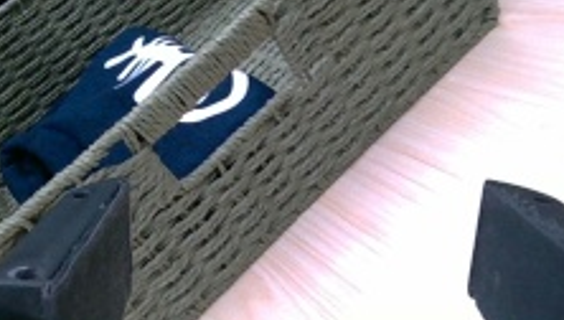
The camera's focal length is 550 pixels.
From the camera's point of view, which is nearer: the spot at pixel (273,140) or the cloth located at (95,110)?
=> the spot at pixel (273,140)
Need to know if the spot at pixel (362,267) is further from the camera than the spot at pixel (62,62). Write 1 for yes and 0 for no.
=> 0
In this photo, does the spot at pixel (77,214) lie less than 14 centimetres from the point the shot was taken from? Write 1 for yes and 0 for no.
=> 1
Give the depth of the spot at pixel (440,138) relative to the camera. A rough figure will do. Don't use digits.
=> thirty-two centimetres
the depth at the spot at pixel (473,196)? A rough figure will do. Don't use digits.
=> twenty-nine centimetres
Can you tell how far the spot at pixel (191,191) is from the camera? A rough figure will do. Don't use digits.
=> twenty-seven centimetres
